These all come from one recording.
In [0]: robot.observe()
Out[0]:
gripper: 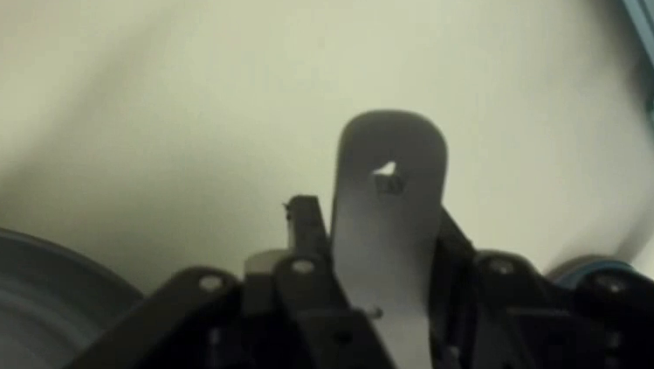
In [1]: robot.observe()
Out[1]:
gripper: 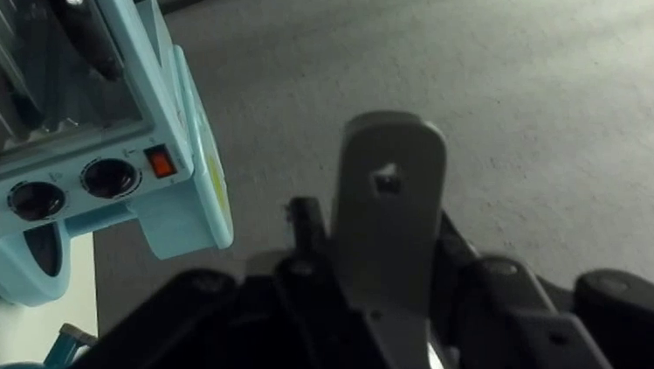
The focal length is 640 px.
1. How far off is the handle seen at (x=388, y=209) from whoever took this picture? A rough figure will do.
14 centimetres.
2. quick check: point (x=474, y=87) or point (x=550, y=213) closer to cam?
Point (x=550, y=213).
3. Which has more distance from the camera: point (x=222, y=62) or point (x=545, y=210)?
Point (x=222, y=62).
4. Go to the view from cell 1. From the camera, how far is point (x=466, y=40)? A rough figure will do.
151 centimetres.
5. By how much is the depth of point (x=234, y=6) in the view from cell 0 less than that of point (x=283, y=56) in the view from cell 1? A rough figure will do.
134 centimetres.
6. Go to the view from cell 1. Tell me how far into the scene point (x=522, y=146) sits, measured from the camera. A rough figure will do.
131 centimetres.
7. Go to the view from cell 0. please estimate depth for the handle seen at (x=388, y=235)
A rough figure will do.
15 centimetres.
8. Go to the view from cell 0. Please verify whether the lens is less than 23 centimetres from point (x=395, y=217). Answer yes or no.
Yes.
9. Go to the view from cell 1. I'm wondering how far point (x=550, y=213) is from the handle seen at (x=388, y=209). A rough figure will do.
113 centimetres.
